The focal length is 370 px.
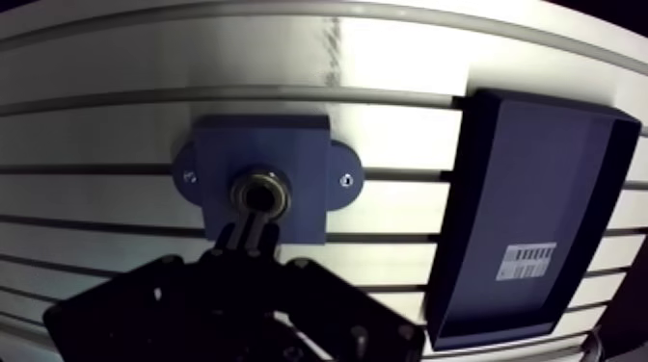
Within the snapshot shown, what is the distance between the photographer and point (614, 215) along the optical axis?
0.829ft

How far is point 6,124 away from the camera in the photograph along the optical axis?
0.674 feet

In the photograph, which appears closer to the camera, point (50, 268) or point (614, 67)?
point (614, 67)

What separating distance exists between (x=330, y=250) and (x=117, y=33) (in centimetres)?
20.4

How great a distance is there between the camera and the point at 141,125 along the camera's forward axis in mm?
213

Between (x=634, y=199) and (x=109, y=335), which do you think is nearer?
(x=109, y=335)

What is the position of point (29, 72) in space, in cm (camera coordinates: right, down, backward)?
(-20.3, -8.3, -18.8)

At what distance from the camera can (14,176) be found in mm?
227

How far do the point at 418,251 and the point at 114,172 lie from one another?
227mm

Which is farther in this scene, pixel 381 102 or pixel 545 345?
pixel 545 345

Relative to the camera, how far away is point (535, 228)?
0.813 feet

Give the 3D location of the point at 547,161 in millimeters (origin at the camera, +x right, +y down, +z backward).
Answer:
(158, -21, -221)

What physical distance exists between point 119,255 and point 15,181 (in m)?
0.113

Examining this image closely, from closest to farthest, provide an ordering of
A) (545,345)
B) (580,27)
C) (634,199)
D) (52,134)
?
(580,27)
(52,134)
(634,199)
(545,345)

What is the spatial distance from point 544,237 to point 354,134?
0.575 ft

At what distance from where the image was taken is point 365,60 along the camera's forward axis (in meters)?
0.196

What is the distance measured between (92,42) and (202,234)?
6.13 inches

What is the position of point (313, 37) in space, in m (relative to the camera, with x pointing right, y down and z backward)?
(-0.003, -0.084, -0.190)

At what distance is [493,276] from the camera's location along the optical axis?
0.269m

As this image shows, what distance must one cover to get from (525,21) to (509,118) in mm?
63

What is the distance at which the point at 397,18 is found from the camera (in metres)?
0.190

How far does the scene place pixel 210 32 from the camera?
187 millimetres

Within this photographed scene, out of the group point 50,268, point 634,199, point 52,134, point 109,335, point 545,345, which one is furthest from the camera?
point 545,345
